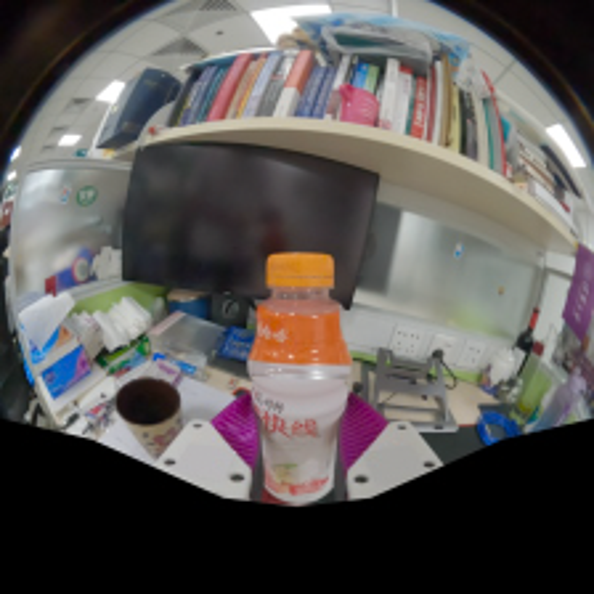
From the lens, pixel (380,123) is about 28.4 cm away.
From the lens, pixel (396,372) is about 48.9 cm away.
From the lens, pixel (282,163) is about 40.7 cm away.
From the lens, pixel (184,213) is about 41.6 cm away.
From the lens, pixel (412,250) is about 53.5 cm away.
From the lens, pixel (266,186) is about 42.1 cm away.
